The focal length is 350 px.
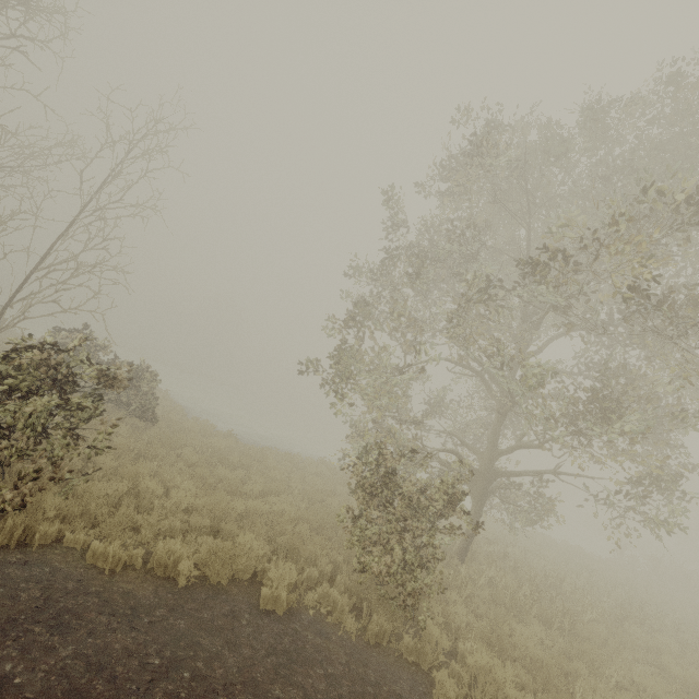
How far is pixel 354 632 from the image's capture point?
572cm

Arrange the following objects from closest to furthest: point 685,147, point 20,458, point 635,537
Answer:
point 20,458 < point 685,147 < point 635,537

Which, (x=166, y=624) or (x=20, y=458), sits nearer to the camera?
(x=166, y=624)

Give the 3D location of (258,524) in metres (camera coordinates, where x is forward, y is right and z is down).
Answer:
(7.47, -1.95, 3.75)

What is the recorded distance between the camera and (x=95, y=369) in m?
6.56

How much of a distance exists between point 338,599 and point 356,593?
25.4 inches

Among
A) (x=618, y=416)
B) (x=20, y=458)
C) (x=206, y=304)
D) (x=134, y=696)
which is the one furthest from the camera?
(x=206, y=304)

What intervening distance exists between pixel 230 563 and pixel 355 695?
298 cm

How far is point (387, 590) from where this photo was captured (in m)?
6.50

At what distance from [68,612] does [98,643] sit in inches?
25.0

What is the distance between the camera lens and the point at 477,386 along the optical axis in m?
14.4

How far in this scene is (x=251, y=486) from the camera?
9719 millimetres

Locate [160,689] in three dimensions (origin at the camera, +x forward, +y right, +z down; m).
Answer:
(3.71, -2.01, 3.61)

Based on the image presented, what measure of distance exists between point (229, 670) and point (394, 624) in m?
3.02

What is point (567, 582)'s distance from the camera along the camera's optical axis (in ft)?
38.5

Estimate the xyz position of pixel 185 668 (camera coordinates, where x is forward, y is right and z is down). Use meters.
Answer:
(4.06, -1.91, 3.71)

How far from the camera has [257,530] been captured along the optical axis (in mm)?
7449

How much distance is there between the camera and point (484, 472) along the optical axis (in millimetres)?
10875

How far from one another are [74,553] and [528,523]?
13647 mm

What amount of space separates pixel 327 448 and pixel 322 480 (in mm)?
17048

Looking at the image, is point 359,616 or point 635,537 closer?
point 359,616

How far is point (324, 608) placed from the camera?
614cm
